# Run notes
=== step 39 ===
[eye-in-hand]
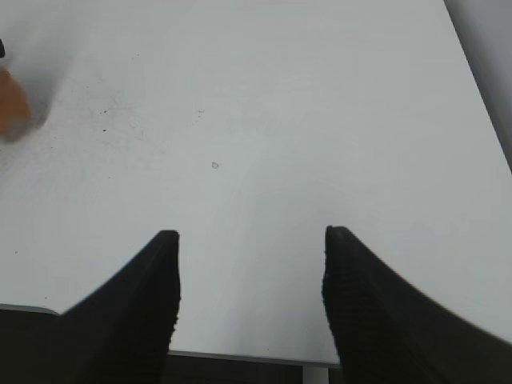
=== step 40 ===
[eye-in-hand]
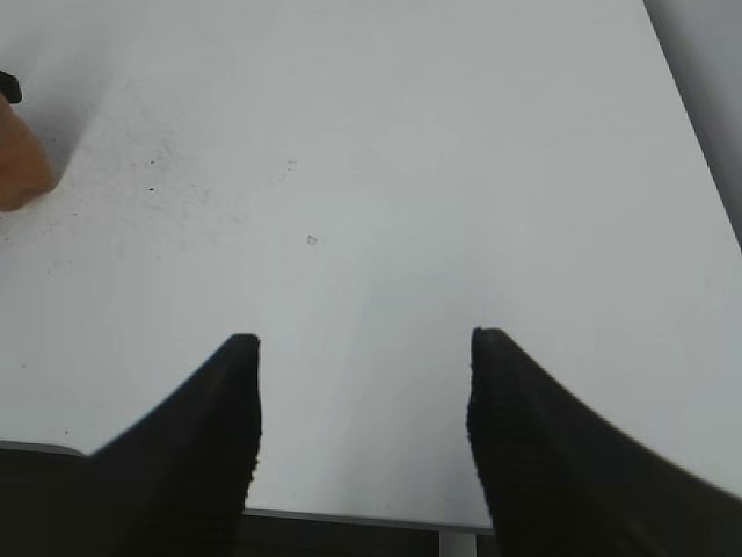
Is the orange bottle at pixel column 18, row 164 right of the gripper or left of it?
left

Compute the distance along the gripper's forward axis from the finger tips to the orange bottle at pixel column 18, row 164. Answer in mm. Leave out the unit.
305

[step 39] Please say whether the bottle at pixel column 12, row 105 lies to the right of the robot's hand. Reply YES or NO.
NO

